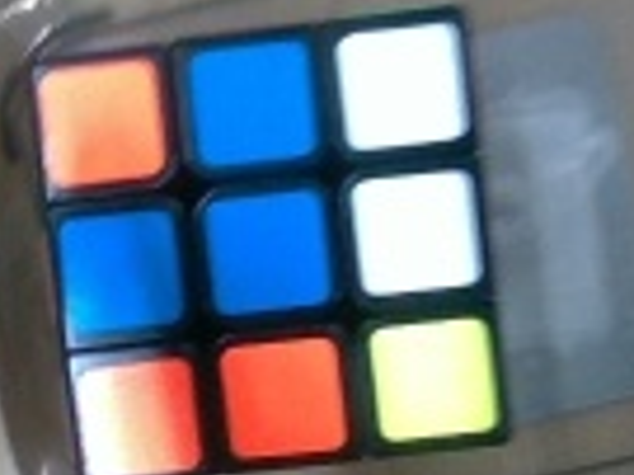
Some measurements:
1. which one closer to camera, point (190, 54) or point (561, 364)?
Point (190, 54).
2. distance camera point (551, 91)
~19.1 centimeters.
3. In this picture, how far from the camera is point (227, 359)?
~13.2 centimeters.
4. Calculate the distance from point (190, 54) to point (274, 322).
~3.6 centimeters.
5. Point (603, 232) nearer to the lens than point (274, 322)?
No.
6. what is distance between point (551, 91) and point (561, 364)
~5.0 centimeters.
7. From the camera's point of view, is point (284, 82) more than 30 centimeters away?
No.
